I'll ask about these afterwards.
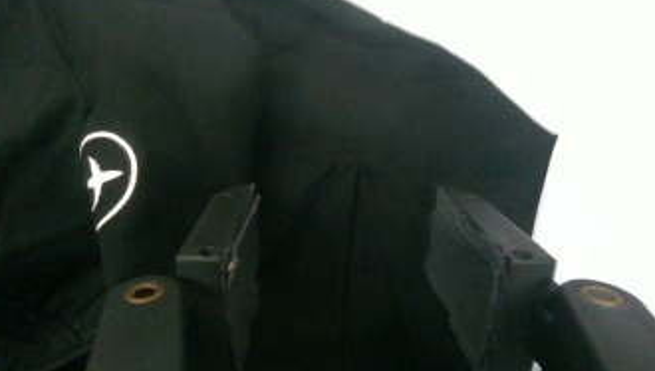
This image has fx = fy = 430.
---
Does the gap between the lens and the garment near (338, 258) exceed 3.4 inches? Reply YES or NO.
YES
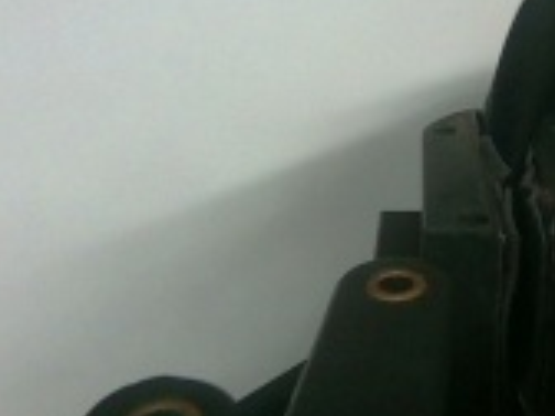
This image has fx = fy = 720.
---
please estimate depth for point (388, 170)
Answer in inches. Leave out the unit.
8.6
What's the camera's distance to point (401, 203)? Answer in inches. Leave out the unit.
8.4
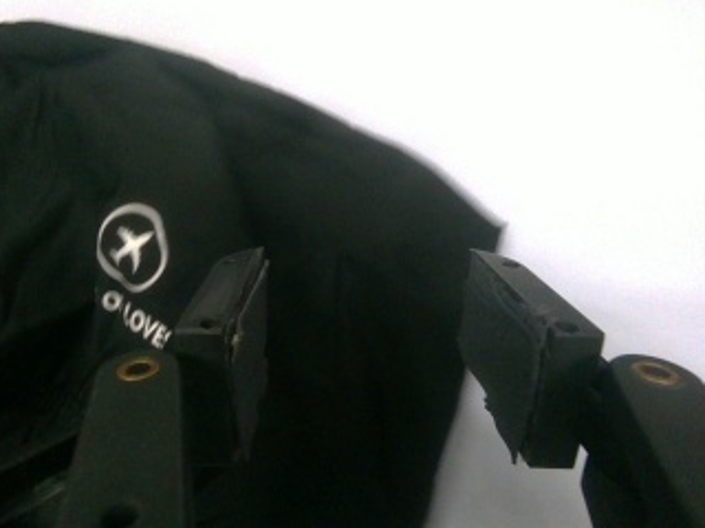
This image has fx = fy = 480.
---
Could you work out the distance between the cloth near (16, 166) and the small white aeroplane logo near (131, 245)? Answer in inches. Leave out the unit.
2.8
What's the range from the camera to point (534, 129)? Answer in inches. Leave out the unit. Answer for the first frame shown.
5.6
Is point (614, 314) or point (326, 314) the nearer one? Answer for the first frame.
point (614, 314)
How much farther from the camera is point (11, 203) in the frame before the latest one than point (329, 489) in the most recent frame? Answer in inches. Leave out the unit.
3.4
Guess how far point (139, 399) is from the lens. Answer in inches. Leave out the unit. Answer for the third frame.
2.4
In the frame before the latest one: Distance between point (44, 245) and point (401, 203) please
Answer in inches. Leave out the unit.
3.9
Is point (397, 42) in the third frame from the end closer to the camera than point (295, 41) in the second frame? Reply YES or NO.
YES
